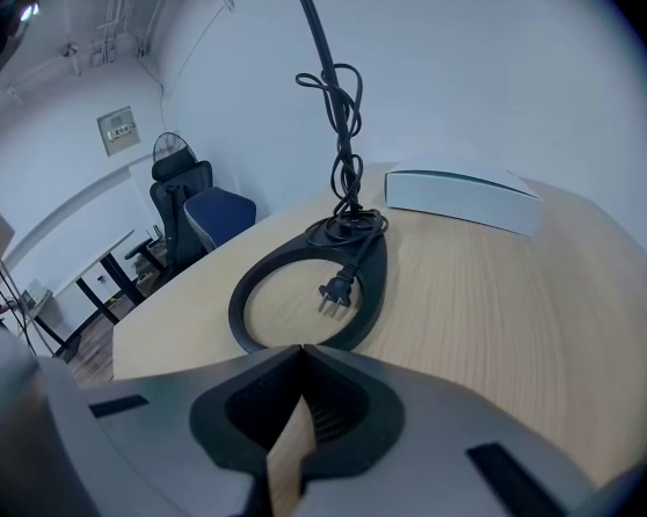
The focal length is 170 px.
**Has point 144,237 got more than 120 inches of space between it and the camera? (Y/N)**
N

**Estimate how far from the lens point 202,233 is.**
0.552 metres or so.

